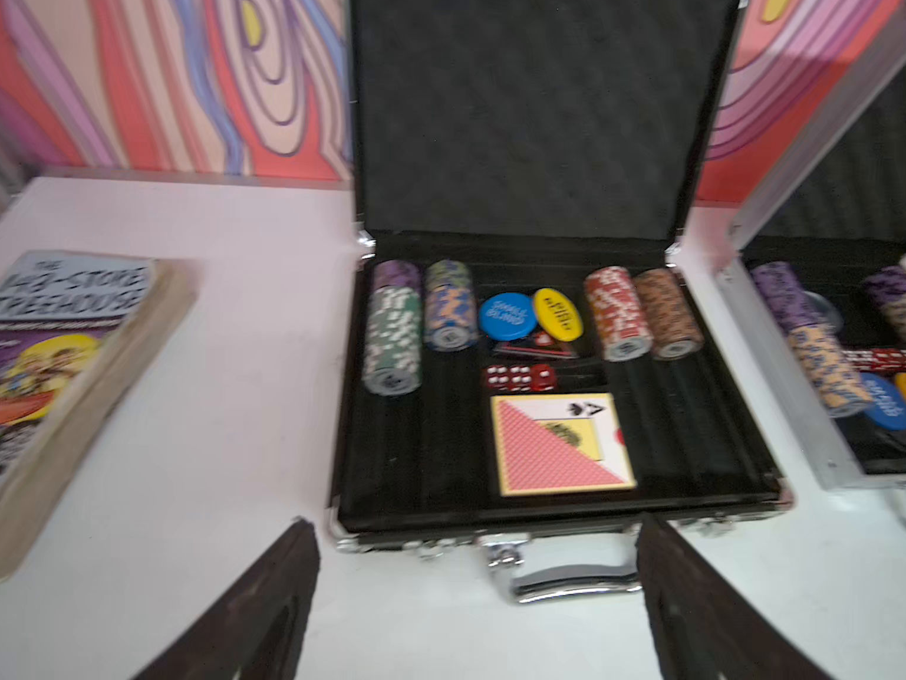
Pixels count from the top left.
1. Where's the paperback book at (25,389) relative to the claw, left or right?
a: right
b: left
b: left
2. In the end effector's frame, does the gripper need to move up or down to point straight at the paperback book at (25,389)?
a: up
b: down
b: down
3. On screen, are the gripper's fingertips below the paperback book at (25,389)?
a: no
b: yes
b: yes
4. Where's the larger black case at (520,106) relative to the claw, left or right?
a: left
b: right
b: right
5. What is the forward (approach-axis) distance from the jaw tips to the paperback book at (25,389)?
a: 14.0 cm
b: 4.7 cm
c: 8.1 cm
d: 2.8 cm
a: 14.0 cm
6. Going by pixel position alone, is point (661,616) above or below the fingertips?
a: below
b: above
a: below
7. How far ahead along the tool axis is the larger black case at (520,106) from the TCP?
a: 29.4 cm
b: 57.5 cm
a: 29.4 cm
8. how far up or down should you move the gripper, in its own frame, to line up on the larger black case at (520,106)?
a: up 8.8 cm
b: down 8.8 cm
a: up 8.8 cm
